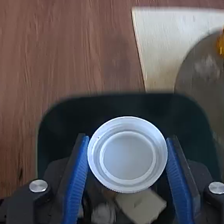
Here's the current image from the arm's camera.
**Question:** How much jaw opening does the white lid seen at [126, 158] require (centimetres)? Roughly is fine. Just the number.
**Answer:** 4

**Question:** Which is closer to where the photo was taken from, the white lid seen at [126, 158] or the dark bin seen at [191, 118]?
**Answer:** white lid

